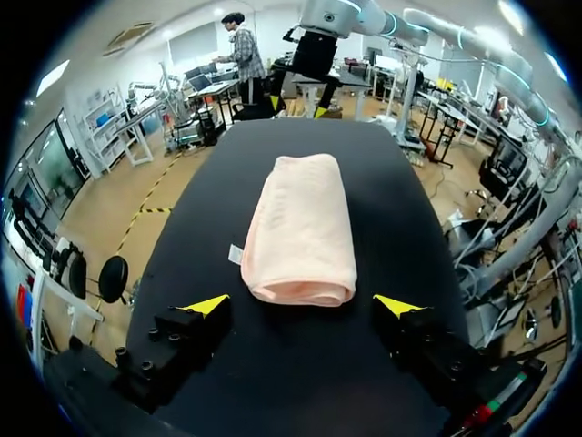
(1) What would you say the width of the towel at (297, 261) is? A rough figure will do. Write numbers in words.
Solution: nineteen centimetres
